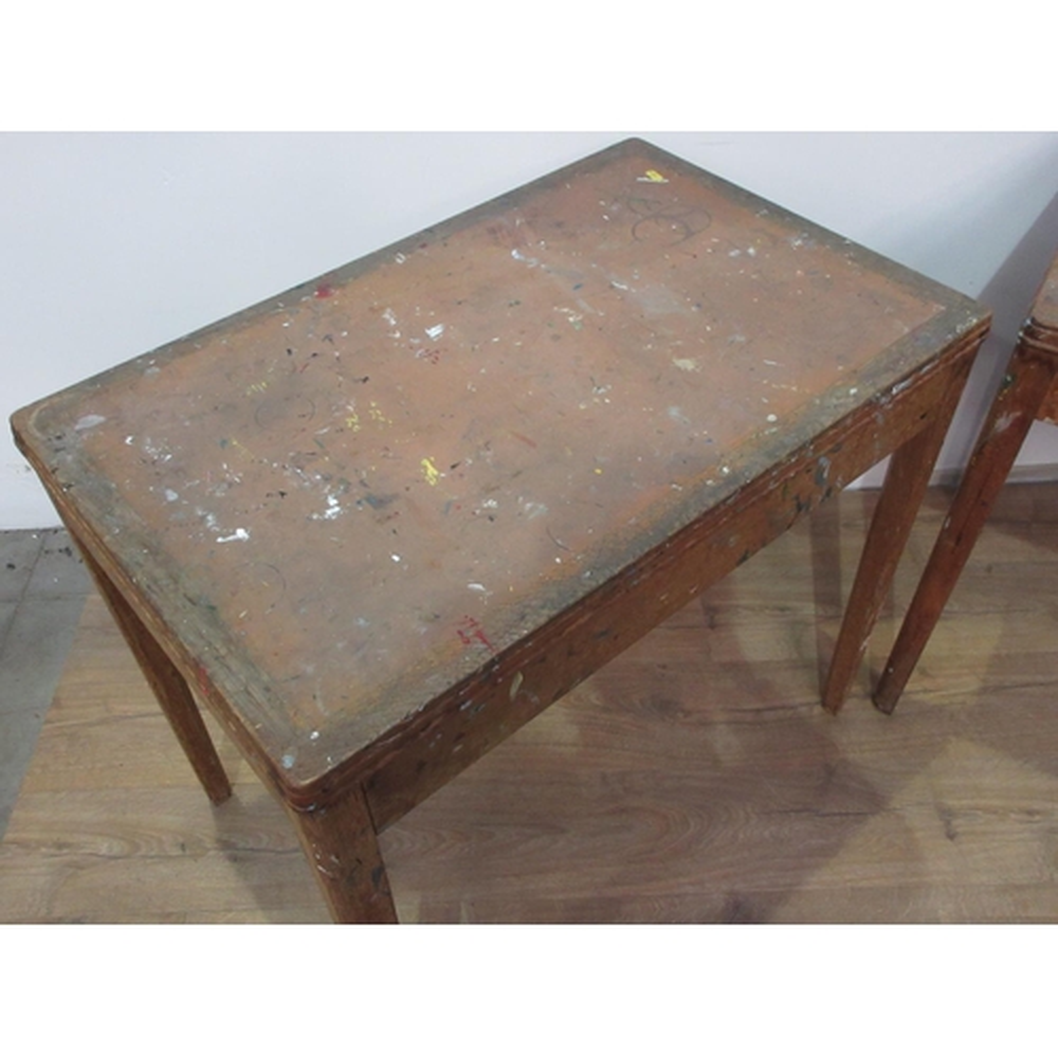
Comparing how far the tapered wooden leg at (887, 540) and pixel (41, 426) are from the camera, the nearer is pixel (41, 426).
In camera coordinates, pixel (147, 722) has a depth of 2.35 metres.
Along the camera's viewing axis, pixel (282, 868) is 2.17 metres out.
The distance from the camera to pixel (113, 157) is 2.09 metres.
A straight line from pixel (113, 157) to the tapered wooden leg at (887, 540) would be 1.18 metres long.
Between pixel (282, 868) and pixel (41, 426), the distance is 0.79 metres.
